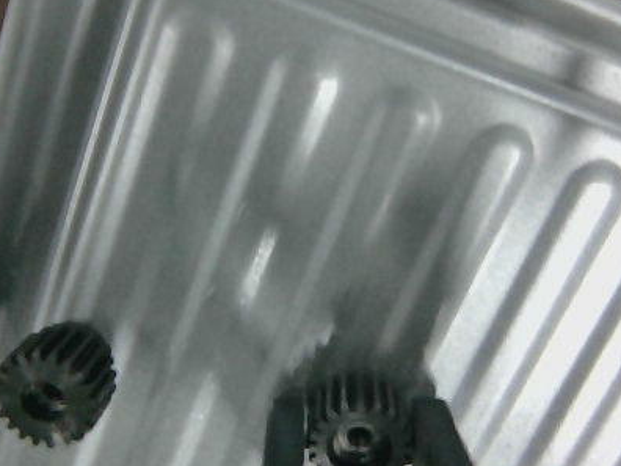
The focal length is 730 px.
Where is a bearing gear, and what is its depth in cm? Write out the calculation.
Location: (55, 385)
Opposite edges: (18, 345), (95, 421)
Size in pixels = sqrt((95 - 18)**2 + (421 - 345)**2) = 108 px
Physical size ~ 2.1 cm
Depth = focal length * physical size / size in pixels = 730 * 2.1 / 108 = 14.2 cm
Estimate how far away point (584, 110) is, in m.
0.14
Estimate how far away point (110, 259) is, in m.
0.15
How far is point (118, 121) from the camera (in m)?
0.14
